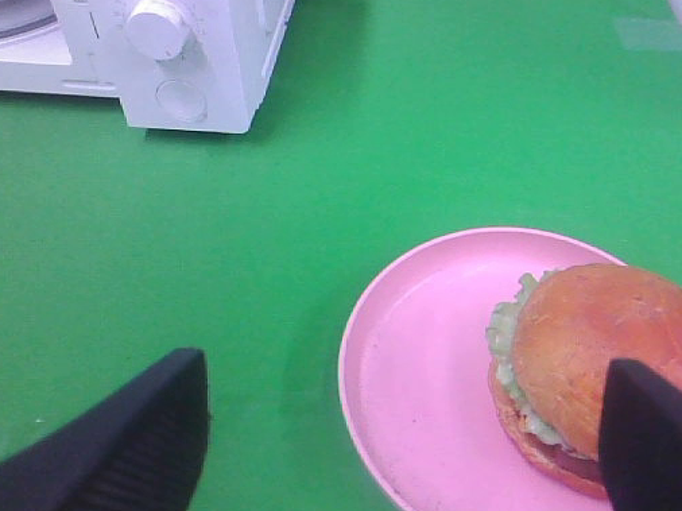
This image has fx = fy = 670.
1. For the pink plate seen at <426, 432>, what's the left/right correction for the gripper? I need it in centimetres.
right: 1.2 cm
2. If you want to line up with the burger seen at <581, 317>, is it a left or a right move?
right
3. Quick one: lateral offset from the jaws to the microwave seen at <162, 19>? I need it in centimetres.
left: 15.0 cm
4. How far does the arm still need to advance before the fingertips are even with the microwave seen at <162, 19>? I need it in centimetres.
34.7 cm
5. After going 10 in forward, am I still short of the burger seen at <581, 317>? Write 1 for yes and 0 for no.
0
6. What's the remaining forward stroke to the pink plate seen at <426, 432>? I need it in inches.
8.0 in
